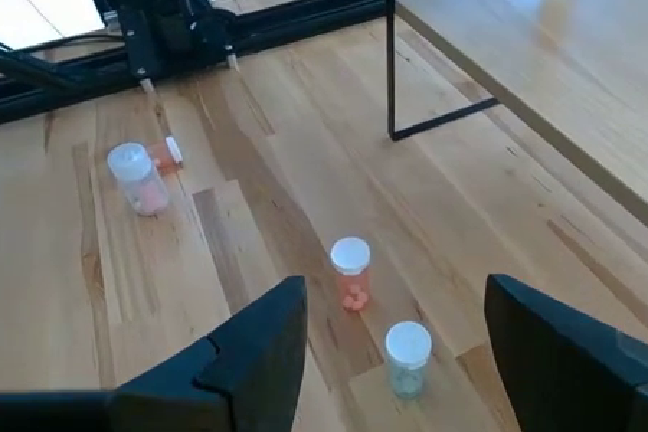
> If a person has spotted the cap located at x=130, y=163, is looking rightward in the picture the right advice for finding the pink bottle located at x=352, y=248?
yes
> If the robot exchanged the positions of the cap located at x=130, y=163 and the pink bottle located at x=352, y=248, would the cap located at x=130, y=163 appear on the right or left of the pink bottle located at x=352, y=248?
right
